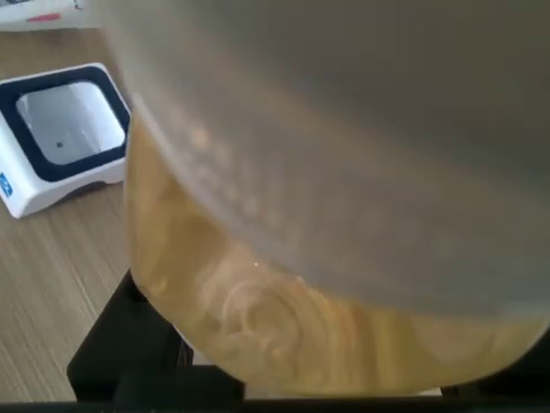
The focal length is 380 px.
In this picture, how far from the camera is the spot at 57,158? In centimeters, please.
28.8
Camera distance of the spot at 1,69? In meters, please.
0.336
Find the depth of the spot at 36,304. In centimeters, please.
29.7
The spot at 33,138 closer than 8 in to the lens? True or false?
false
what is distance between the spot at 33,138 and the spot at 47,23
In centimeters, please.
12.1
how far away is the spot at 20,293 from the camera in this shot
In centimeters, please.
29.3
